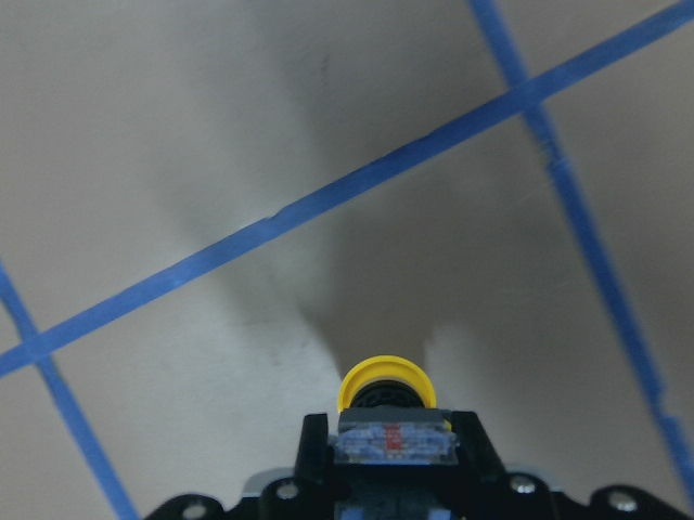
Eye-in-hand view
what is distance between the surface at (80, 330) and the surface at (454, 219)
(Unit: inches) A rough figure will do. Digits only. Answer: 7
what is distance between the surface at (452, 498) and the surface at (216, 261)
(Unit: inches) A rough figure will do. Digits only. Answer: 6
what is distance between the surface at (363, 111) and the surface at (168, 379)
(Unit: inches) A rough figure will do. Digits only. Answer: 6
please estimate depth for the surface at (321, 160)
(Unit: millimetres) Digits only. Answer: 233
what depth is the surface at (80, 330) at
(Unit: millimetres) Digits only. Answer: 235
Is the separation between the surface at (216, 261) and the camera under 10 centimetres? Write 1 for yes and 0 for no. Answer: 0
